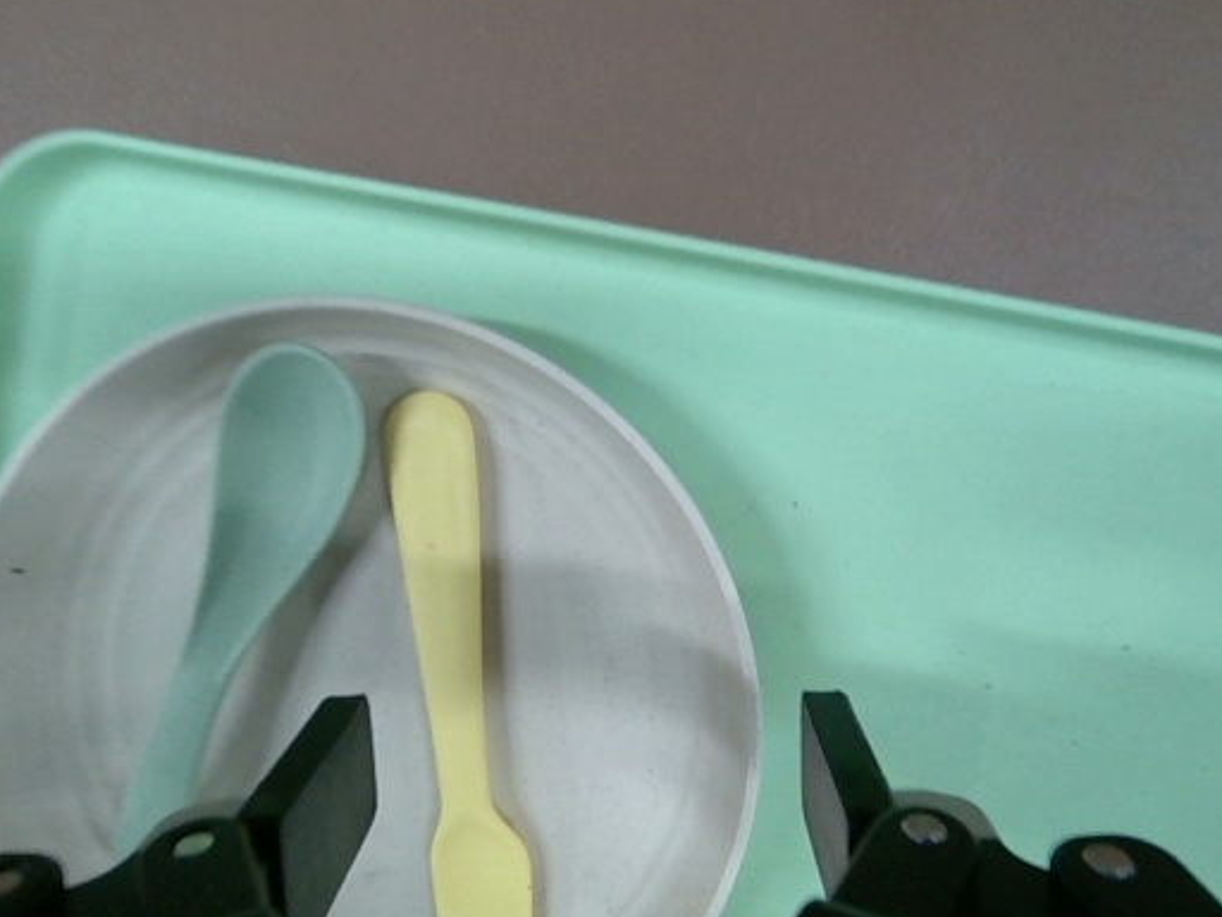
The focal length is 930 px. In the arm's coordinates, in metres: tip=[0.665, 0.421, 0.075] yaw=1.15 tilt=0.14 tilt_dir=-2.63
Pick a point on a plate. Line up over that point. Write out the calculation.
Plate: pixel (621, 629)
Where the gripper would land: (634, 619)
Gap right in the image: about -0.004 m
Gap up in the image: about -0.003 m
Image right, in the arm's axes = (cos(yaw), sin(yaw)) = (cos(1.15), sin(1.15)) = (0.408, 0.913)
Image up, in the arm's axes = (-sin(yaw), cos(yaw)) = (-0.913, 0.408)
Move = gap right * image right + gap up * image up = -0.004 * (0.408, 0.913) + (-0.003) * (-0.913, 0.408) = (0.001, -0.005) m
Goal = tip + move = (0.665, 0.421) + (0.001, -0.005) = (0.666, 0.416) m
Length of the move = sqrt(0.001^2 + (-0.005)^2) = 0.005 m
Lined up before moving (within 0.02 m)? 0.005 < 0.02, so yes
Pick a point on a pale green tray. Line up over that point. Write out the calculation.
Pale green tray: pixel (1025, 531)
Where the gripper would land: (634, 619)
Gap right in the image: about 0.095 m
Gap up in the image: about 0.022 m
Image right, in the arm's axes = (cos(yaw), sin(yaw)) = (cos(1.15), sin(1.15)) = (0.408, 0.913)
Image up, in the arm's axes = (-sin(yaw), cos(yaw)) = (-0.913, 0.408)
Move = gap right * image right + gap up * image up = 0.095 * (0.408, 0.913) + 0.022 * (-0.913, 0.408) = (0.019, 0.096) m
Goal = tip + move = (0.665, 0.421) + (0.019, 0.096) = (0.684, 0.517) m
Length of the move = sqrt(0.019^2 + 0.096^2) = 0.098 m
Lined up before moving (within 0.02 m)? 0.098 >= 0.02, so no
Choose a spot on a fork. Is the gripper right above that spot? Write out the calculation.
Fork: pixel (459, 674)
Where the gripper would land: (634, 619)
Gap right in the image: about -0.043 m
Gap up in the image: about -0.012 m
Image right, in the arm's axes = (cos(yaw), sin(yaw)) = (cos(1.15), sin(1.15)) = (0.408, 0.913)
Image up, in the arm's axes = (-sin(yaw), cos(yaw)) = (-0.913, 0.408)
Move = gap right * image right + gap up * image up = -0.043 * (0.408, 0.913) + (-0.012) * (-0.913, 0.408) = (-0.007, -0.044) m
Goal = tip + move = (0.665, 0.421) + (-0.007, -0.044) = (0.658, 0.377) m
Length of the move = sqrt((-0.007)^2 + (-0.044)^2) = 0.045 m
Lined up (within 0.02 m)? 0.045 >= 0.02, so no
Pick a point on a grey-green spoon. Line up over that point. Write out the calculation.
Grey-green spoon: pixel (249, 531)
Where the gripper would land: (634, 619)
Gap right in the image: about -0.091 m
Gap up in the image: about 0.025 m
Image right, in the arm's axes = (cos(yaw), sin(yaw)) = (cos(1.15), sin(1.15)) = (0.408, 0.913)
Image up, in the arm's axes = (-sin(yaw), cos(yaw)) = (-0.913, 0.408)
Move = gap right * image right + gap up * image up = -0.091 * (0.408, 0.913) + 0.025 * (-0.913, 0.408) = (-0.060, -0.073) m
Goal = tip + move = (0.665, 0.421) + (-0.060, -0.073) = (0.605, 0.348) m
Length of the move = sqrt((-0.060)^2 + (-0.073)^2) = 0.094 m
Lined up before moving (within 0.02 m)? 0.094 >= 0.02, so no
